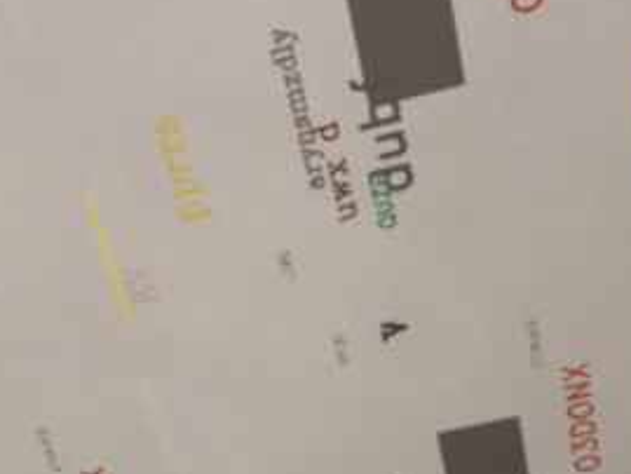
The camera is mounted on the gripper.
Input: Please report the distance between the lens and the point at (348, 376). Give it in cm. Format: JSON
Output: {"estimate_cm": 20.9}
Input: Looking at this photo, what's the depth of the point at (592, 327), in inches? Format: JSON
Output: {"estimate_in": 8.2}
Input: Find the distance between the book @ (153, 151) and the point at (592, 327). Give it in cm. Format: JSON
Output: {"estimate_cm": 8.3}
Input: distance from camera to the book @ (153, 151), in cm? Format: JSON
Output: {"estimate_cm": 18.7}
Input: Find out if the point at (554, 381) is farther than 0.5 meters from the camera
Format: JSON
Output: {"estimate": false}
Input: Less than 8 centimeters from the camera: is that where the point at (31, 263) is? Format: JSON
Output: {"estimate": false}
